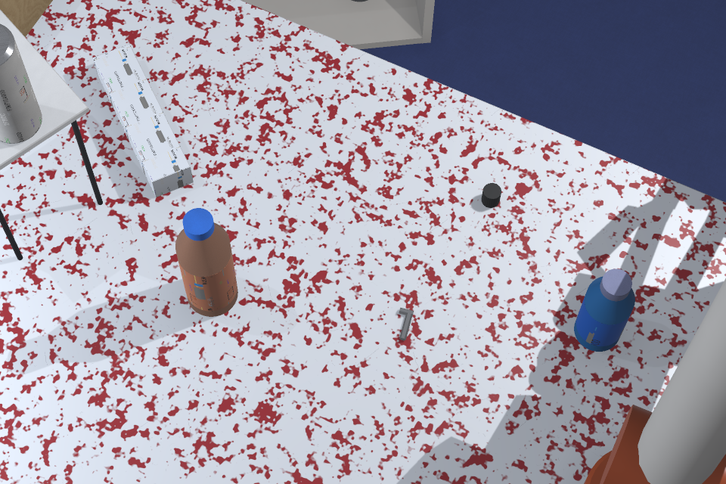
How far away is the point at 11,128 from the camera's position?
4.278 feet

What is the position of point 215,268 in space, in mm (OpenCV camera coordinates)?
(-149, 26, 1373)

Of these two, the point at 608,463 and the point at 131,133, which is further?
the point at 131,133

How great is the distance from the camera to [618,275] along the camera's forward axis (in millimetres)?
1366

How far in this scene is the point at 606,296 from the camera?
1.368 metres

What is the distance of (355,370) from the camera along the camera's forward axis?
144.6 centimetres

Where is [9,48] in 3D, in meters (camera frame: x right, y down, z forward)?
(-0.318, -0.174, 1.223)

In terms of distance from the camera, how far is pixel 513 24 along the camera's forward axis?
8.652 feet

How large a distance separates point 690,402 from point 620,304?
0.293m

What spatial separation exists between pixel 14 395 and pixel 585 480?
597 mm

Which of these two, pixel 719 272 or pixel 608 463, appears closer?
pixel 608 463

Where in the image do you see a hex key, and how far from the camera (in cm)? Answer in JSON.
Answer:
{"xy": [406, 322], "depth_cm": 146.5}

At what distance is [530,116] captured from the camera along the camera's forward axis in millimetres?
2542

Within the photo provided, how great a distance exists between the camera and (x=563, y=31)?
103.59 inches

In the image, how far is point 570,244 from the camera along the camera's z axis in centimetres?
151.7

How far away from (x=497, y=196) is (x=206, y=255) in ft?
1.157

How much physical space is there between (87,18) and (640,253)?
2.347ft

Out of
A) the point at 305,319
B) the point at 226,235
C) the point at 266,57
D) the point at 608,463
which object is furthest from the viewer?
the point at 266,57
